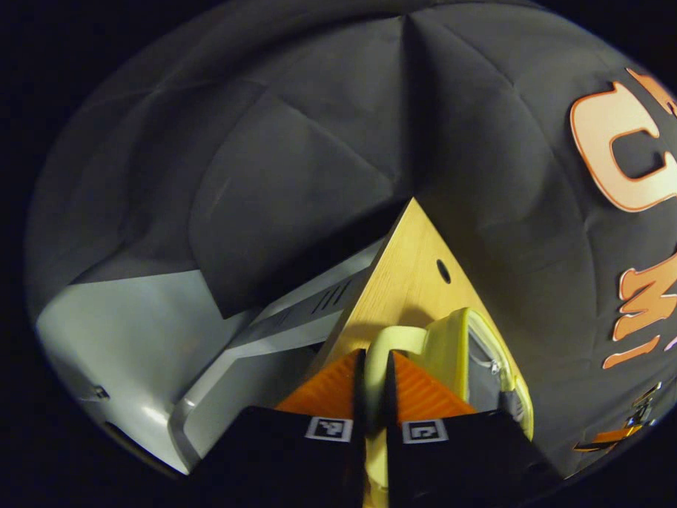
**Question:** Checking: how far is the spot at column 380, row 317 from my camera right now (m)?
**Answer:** 0.202 m.

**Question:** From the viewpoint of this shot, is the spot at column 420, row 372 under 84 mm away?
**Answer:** No.

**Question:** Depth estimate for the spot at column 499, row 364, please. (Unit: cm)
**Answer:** 23.9 cm.

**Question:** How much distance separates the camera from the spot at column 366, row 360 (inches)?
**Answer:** 5.0 in.

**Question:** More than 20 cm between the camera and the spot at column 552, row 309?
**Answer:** Yes.

